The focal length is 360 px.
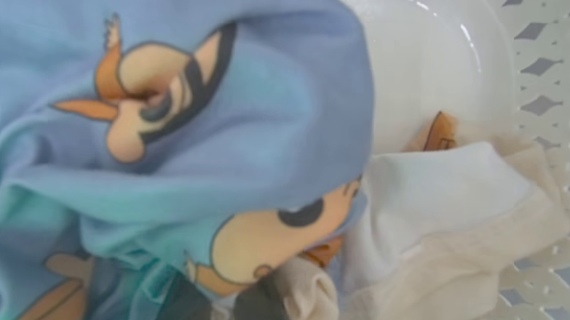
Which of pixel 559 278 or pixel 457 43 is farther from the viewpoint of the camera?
pixel 559 278

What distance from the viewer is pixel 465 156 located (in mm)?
108

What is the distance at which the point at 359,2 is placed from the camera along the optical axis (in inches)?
4.62

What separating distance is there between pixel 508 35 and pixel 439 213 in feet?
0.16

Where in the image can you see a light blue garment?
(132,76)

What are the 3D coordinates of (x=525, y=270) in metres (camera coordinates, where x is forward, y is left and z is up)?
(0.142, -0.089, -0.042)

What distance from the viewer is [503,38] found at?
0.10 meters

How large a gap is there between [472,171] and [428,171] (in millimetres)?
14

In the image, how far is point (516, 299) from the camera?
14.3cm

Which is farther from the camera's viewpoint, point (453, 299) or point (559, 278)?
point (559, 278)

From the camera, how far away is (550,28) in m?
0.09

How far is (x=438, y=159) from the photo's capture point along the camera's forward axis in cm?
10.5

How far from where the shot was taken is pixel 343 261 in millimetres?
103

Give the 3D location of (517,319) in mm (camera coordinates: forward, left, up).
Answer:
(143, -87, -60)

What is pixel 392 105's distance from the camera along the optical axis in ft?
0.40
